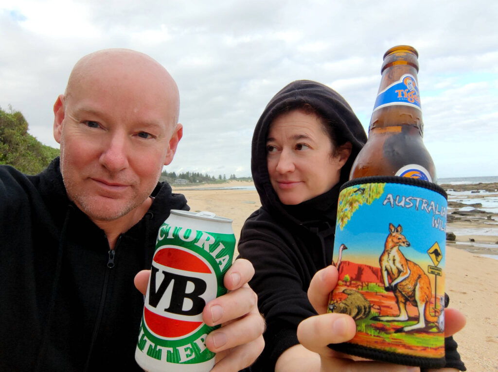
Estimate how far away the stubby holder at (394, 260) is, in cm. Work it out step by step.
Edges: (389, 176), (386, 361)
Physical size ≈ 11.1 cm
Apparent size = √((389 - 386)² + (361 - 176)²) = 185 px
Focal length ≈ 350 px
Depth = focal length · physical size / apparent size = 350 · 11.1 / 185 = 21.0 cm
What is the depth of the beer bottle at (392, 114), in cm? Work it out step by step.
Edges: (397, 45), (392, 176)
Physical size ≈ 9.9 cm
Apparent size = √((397 - 392)² + (176 - 45)²) = 131 px
Depth = focal length · physical size / apparent size = 350 · 9.9 / 131 = 26.5 cm
